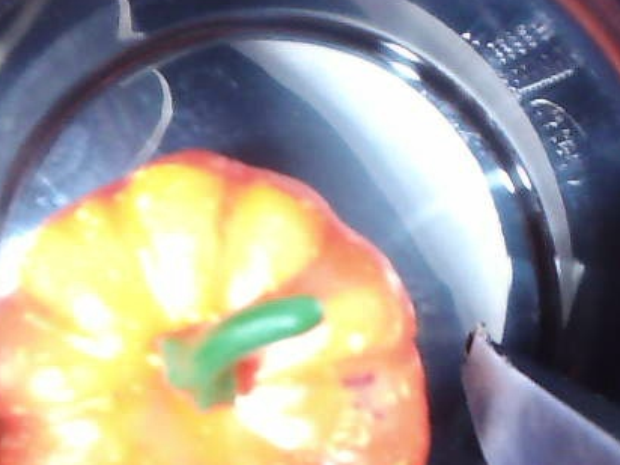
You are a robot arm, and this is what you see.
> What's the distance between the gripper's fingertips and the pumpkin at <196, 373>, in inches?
roughly 1.8 inches
